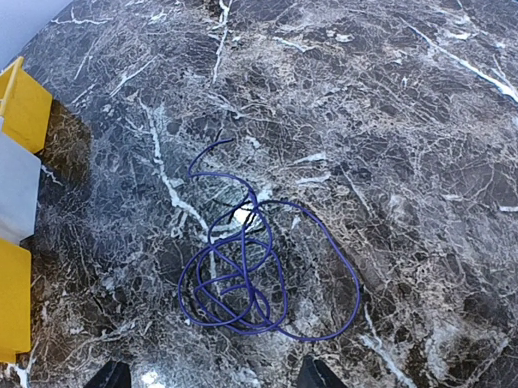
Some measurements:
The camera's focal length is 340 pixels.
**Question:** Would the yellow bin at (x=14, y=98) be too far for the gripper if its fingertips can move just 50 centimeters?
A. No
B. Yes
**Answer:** A

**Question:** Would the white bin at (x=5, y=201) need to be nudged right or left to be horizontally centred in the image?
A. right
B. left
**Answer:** A

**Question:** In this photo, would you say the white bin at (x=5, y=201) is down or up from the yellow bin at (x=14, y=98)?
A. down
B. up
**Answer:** A

